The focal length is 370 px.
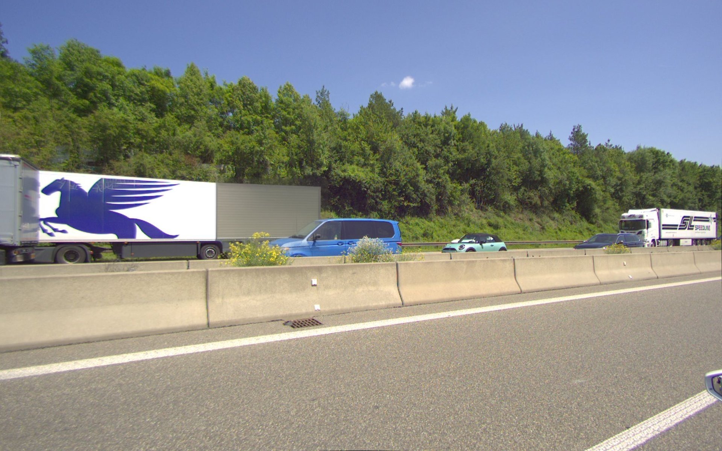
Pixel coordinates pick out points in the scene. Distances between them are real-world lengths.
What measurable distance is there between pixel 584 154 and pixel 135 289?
7927 centimetres

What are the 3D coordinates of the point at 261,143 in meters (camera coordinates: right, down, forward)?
(-9.42, -7.46, 33.98)

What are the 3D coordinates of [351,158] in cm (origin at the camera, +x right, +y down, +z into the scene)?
(-127, -715, 3946)

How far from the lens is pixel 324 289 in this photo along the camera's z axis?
21.3 ft

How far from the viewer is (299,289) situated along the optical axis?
6.31m

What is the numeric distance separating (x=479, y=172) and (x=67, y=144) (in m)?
45.8

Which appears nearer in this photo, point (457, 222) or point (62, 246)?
point (62, 246)

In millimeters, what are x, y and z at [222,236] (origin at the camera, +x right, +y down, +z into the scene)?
(-7463, 434, 19494)

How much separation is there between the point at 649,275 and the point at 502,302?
27.1ft

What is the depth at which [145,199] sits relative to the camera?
58.1 feet

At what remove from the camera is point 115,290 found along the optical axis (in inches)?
195

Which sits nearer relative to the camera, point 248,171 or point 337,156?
point 248,171

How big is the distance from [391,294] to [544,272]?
194 inches

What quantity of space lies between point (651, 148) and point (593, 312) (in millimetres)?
91973

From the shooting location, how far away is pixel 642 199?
72.8m

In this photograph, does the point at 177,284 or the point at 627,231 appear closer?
the point at 177,284

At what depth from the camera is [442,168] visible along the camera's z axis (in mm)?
44077

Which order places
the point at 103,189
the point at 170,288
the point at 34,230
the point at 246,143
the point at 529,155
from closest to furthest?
1. the point at 170,288
2. the point at 34,230
3. the point at 103,189
4. the point at 246,143
5. the point at 529,155

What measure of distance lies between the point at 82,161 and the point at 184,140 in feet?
25.6

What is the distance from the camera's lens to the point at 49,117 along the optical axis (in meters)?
29.1

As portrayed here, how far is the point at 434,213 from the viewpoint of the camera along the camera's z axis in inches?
1770

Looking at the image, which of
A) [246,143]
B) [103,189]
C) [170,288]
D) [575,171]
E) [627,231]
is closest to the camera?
[170,288]

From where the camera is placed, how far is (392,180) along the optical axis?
1635 inches
